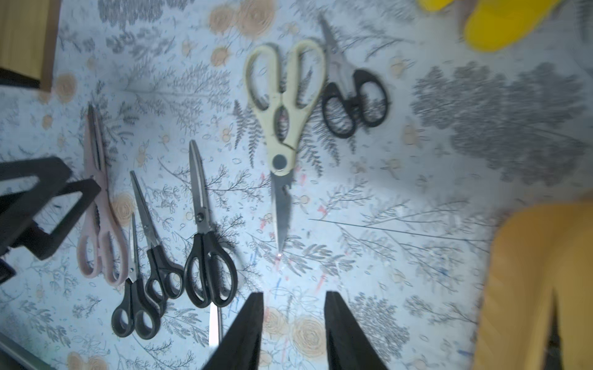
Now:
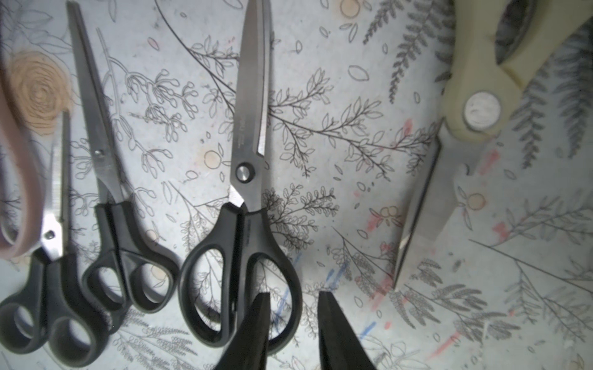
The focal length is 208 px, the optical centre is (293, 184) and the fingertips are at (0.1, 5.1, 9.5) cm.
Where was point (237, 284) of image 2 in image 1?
[205, 271]
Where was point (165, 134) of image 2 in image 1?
[169, 211]
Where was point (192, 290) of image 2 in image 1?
[192, 283]
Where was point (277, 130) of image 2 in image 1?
[211, 195]
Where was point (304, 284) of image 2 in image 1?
[240, 265]
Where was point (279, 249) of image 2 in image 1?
[221, 249]
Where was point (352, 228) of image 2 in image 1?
[254, 230]
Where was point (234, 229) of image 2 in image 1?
[200, 244]
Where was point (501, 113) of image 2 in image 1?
[288, 161]
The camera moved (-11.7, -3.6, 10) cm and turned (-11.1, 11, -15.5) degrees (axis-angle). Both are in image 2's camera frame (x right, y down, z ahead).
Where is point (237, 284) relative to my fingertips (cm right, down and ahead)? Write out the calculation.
Same point in image 1: (205, 271)
Lens distortion: small
Without the rotation = (205, 271) rotated by (11.1, -11, 15.5) degrees = (143, 201)
Parallax in x = 143 - 237 = -94 px
Pixels from centre = 143 - 293 = -150 px
Depth = (focal length * move right - pixels from centre * move ahead) / parallax = (208 * (-11.7) - (-150) * 10) / (-94) = (-2433.6 - (-1500)) / (-94) = -933.6 / (-94) = 9.9 cm
Right of the camera: about -2.7 cm
Down from the camera: about 4.4 cm
From the fingertips = (right, down, depth) - fingertips = (-2.7, 4.4, 9.9) - (0.1, 5.1, 9.5) = (-2.8, -0.7, 0.4) cm
Is that point where the fingertips would close? maybe
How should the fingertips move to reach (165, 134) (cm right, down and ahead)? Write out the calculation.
Same point in image 1: (169, 211)
Lens distortion: small
Without the rotation = (169, 211) rotated by (11.1, -11, 15.5) degrees = (108, 126)
Parallax in x = 108 - 165 = -57 px
Pixels from centre = 108 - 293 = -185 px
Depth = (focal length * move right - pixels from centre * move ahead) / parallax = (208 * (-11.7) - (-185) * 10) / (-57) = (-2433.6 - (-1850)) / (-57) = -583.6 / (-57) = 10.2 cm
Right of the camera: about -6.3 cm
Down from the camera: about -2.3 cm
From the fingertips = (right, down, depth) - fingertips = (-6.3, -2.3, 10.2) - (0.1, 5.1, 9.5) = (-6.4, -7.4, 0.7) cm
Is that point where the fingertips would close? no
